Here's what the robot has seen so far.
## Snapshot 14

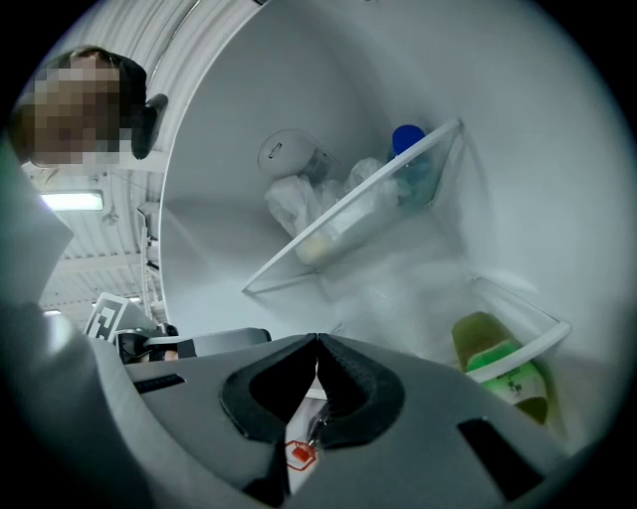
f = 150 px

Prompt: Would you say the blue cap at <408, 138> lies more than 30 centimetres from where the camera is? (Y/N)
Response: N

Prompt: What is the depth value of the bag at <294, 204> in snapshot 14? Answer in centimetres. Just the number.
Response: 30.3

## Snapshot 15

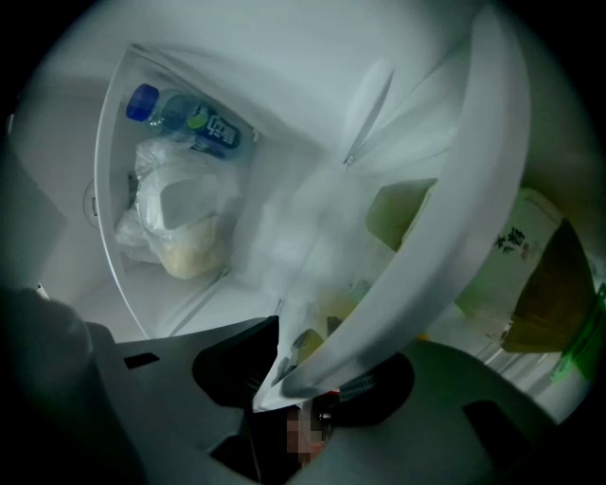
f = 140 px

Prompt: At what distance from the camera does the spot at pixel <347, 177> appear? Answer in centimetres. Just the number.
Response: 27.0

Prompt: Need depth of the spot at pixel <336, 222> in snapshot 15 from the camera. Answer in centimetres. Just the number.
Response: 30.8

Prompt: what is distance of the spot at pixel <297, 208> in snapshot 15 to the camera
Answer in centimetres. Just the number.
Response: 31.3

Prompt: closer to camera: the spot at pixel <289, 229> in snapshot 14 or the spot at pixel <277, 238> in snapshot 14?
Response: spot at pixel <289, 229> in snapshot 14

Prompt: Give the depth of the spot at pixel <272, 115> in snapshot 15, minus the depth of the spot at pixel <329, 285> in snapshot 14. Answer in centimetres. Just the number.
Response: -34.1

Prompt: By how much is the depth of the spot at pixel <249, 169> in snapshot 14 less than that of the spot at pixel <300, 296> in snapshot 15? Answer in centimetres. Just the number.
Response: 13.8

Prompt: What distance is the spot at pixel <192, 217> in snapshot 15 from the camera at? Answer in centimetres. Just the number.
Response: 19.5

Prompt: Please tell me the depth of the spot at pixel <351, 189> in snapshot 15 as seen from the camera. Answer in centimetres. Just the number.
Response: 27.8

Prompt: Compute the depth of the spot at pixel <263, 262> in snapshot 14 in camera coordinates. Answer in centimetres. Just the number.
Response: 36.7

